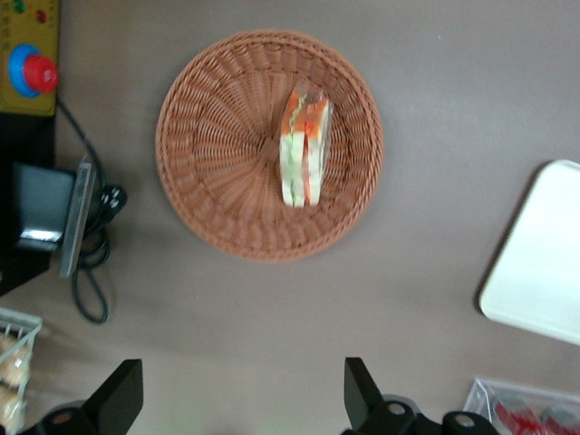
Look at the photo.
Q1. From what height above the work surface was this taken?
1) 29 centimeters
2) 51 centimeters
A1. 2

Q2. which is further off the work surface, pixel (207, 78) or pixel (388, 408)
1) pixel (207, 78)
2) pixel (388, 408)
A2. 2

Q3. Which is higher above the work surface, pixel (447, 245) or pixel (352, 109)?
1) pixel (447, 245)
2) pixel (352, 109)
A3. 2

